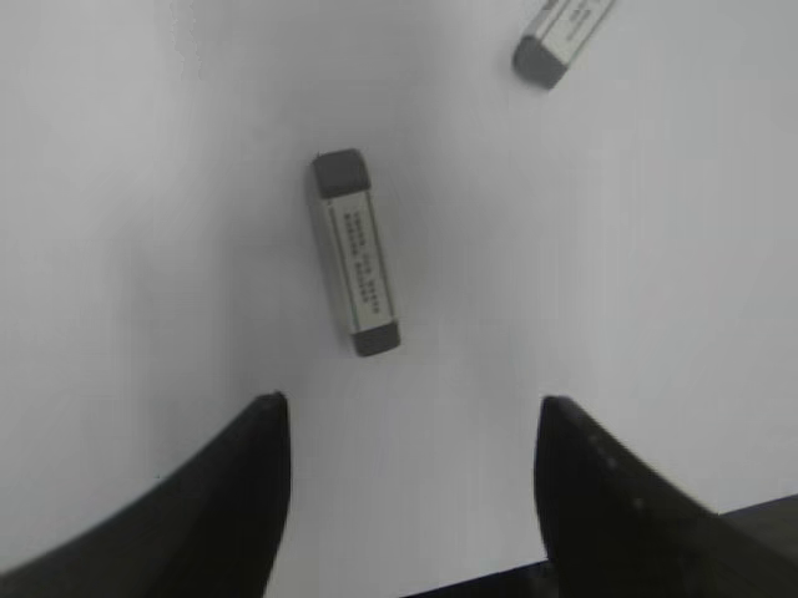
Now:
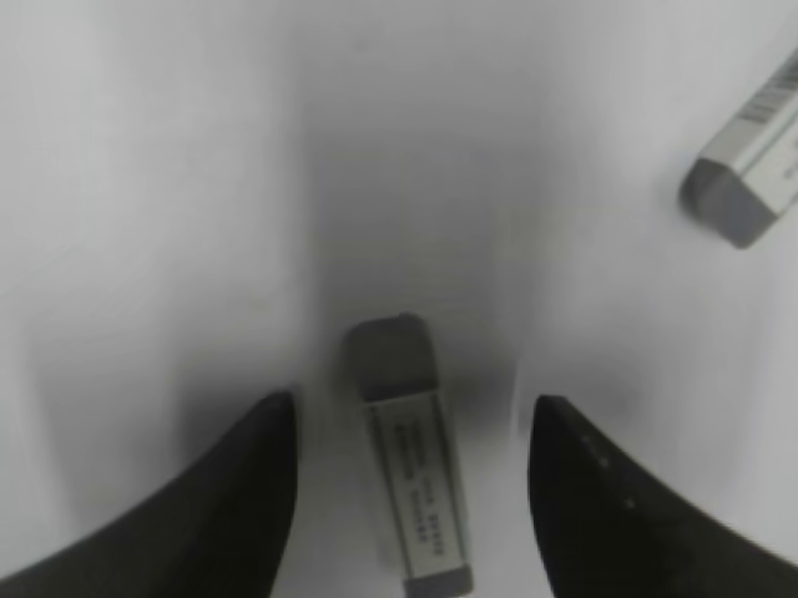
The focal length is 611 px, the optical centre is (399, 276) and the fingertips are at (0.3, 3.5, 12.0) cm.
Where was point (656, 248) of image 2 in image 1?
[501, 99]
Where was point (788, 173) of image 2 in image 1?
[569, 37]
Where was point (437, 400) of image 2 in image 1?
[369, 197]
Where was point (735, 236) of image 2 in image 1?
[544, 81]
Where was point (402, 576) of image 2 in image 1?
[351, 330]
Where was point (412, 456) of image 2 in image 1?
[355, 237]
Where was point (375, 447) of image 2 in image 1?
[332, 230]
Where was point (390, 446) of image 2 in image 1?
[342, 229]
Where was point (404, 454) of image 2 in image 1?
[350, 235]
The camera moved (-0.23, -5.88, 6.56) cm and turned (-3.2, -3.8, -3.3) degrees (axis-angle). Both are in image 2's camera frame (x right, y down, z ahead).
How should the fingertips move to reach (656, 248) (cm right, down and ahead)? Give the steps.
Match in image 1: (501, 99)
Lens distortion: small
Corrected for the turn = (501, 99) rotated by (3.2, 3.8, 3.3) degrees = (557, 66)
Disparity in y = 66 - 248 = -182 px
Pixels from centre = 66 - 276 = -210 px
Depth = (focal length · move down - pixels from centre · move ahead) / disparity = (611 · (-5.88) - (-210) · 6.56) / (-182) = (-3592.68 - (-1377.6)) / (-182) = -2215.08 / (-182) = 12.2 cm
Right of the camera = (x - centre x) · depth / focal length = (656 - 399) · 12.2 / 611 = 5.1 cm
Down from the camera = (y - centre y) · depth / focal length = (248 - 276) · 12.2 / 611 = -0.6 cm
From the fingertips = (right, down, depth) - fingertips = (5.1, -0.6, 12.2) - (0.3, 3.5, 12.0) = (4.8, -4.1, 0.2) cm
Between the fingers? no
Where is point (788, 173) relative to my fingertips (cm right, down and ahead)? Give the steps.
Match in image 1: (569, 37)
Lens distortion: small
Corrected for the turn = (569, 37) rotated by (3.2, 3.8, 3.3) degrees = (633, 3)
Disparity in y = 3 - 173 = -170 px
Pixels from centre = 3 - 276 = -273 px
Depth = (focal length · move down - pixels from centre · move ahead) / disparity = (611 · (-5.88) - (-273) · 6.56) / (-170) = (-3592.68 - (-1790.88)) / (-170) = -1801.8 / (-170) = 10.6 cm
Right of the camera = (x - centre x) · depth / focal length = (788 - 399) · 10.6 / 611 = 6.7 cm
Down from the camera = (y - centre y) · depth / focal length = (173 - 276) · 10.6 / 611 = -1.8 cm
From the fingertips = (right, down, depth) - fingertips = (6.7, -1.8, 10.6) - (0.3, 3.5, 12.0) = (6.4, -5.3, -1.4) cm
Between the fingers? no
